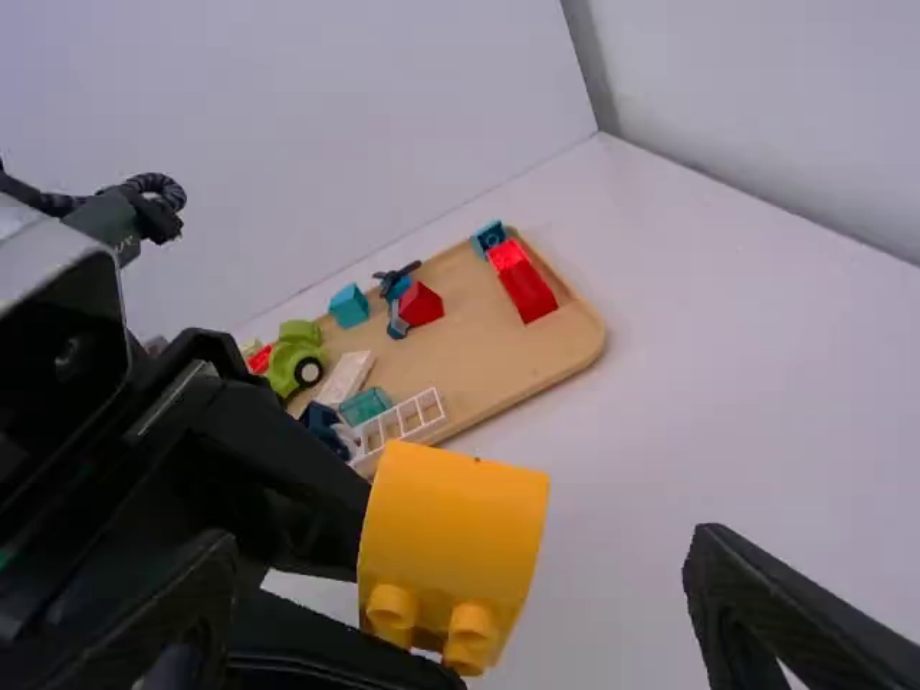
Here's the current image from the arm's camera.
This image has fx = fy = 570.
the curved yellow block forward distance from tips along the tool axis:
7 millimeters
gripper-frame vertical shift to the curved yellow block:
1 millimeter up
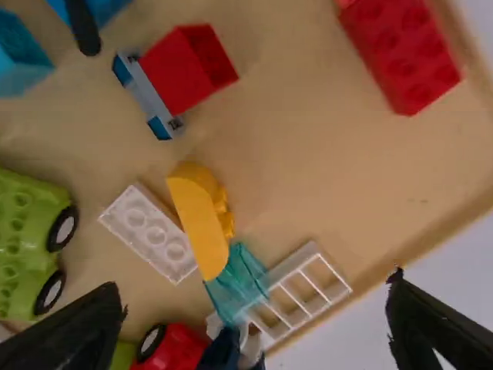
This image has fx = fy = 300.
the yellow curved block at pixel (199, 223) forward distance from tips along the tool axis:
67 millimeters
